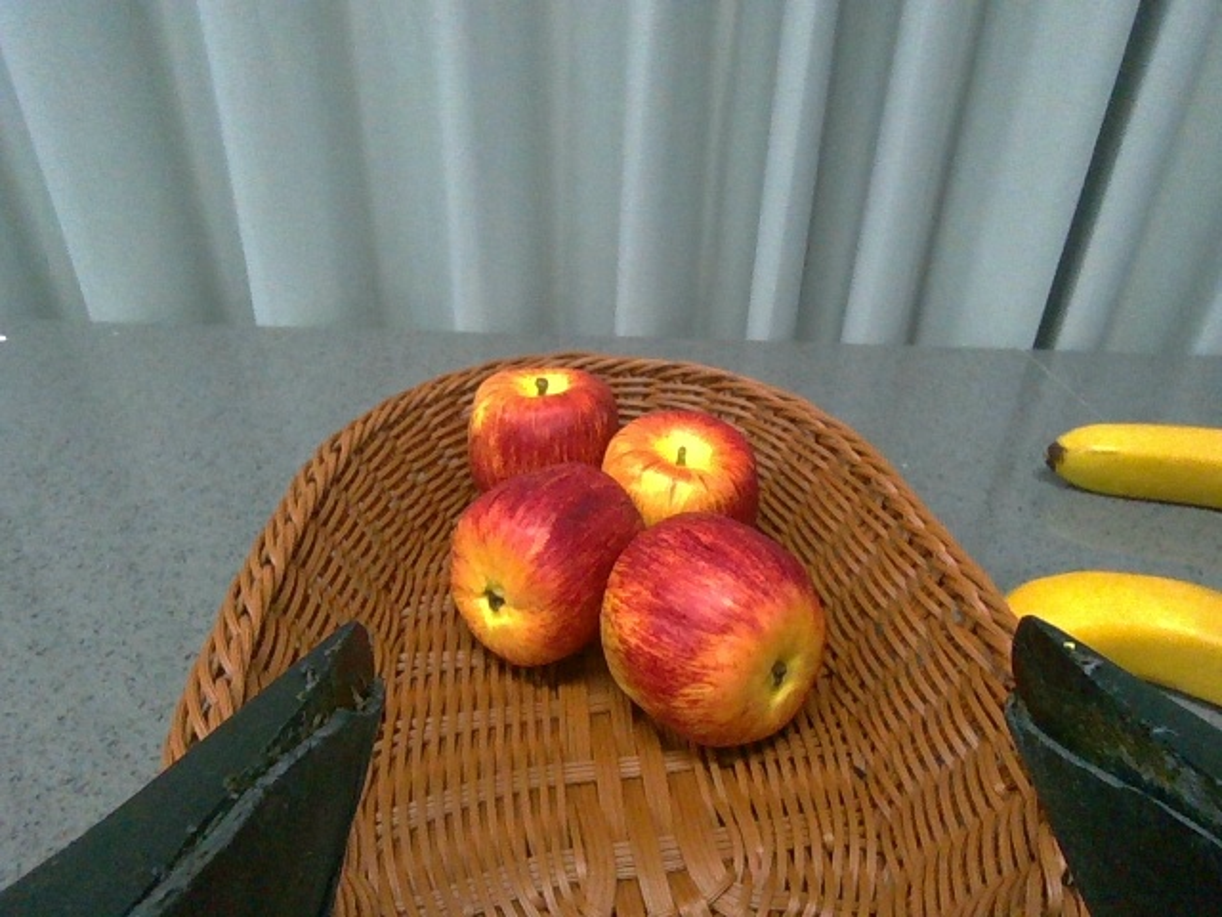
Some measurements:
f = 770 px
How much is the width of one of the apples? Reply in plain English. 7 centimeters, roughly.
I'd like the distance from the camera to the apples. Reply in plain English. 22 centimeters, roughly.
